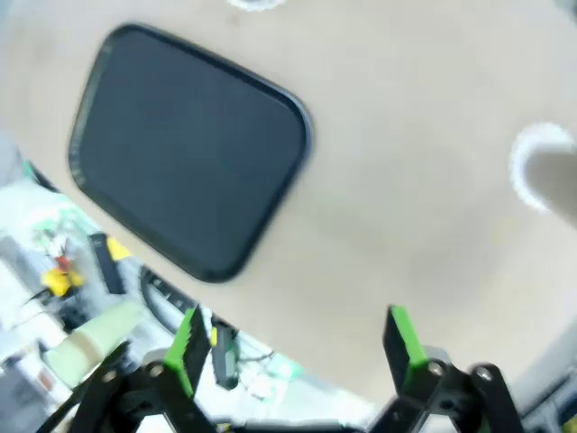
Operator: Given point column 350, row 295 and point column 217, row 408, return the one farther from the camera.
Robot: point column 217, row 408
Operator: How far would I have to move to get from point column 210, row 132 to point column 350, row 295 in a straight line?
Robot: 10.0 in
Operator: From the camera's point of view, is point column 482, row 153 or point column 477, row 340 farther away?
Robot: point column 477, row 340
Operator: From this vantage point, how far off is point column 370, row 352?
Robot: 15.9 in
Operator: Let me check the distance from point column 489, row 329 to point column 477, row 340.
Robot: 0.9 in
